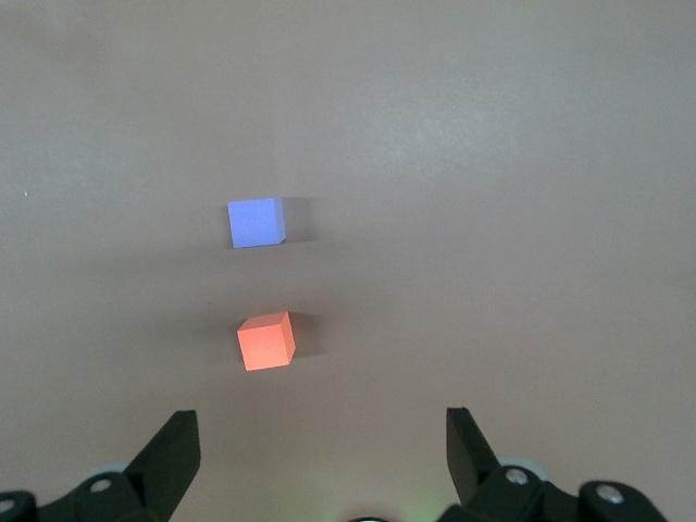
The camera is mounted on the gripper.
From what you can see, is the blue block at (257, 223) narrow enough to fit between fingers opened to 1.8 inches? (yes/no)
no
The direction from the blue block at (257, 223) to the orange block at (266, 339) in the image: down or up?
down
